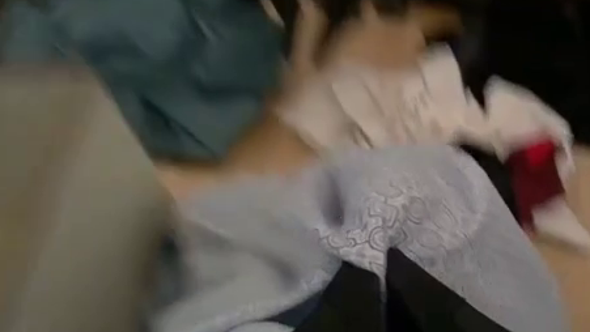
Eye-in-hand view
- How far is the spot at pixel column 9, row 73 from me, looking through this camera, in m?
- 0.25 m, roughly.
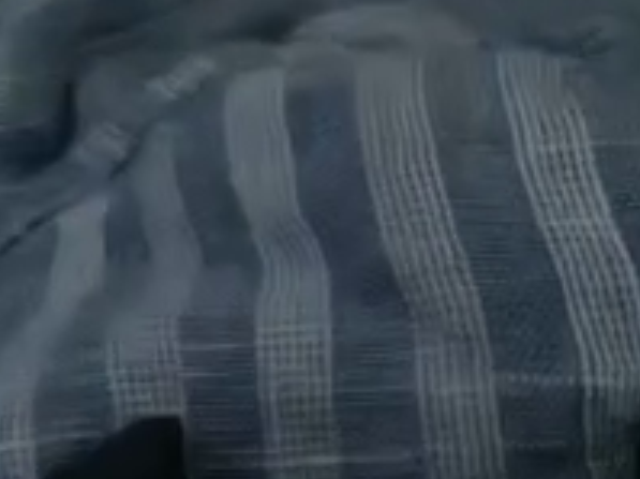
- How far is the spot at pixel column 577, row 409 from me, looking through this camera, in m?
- 0.11 m, roughly.
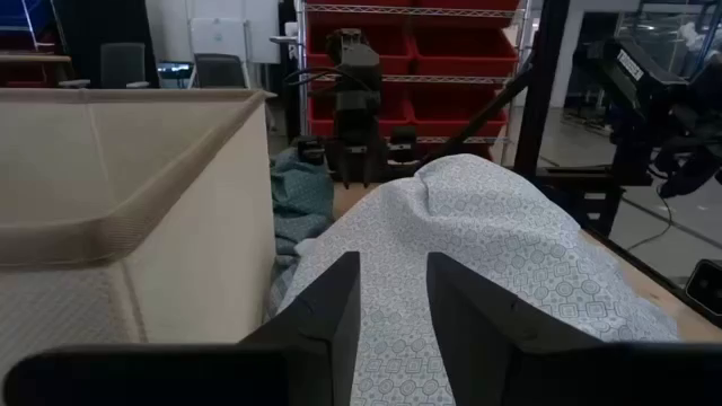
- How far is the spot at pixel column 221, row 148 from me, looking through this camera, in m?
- 0.16 m, roughly.
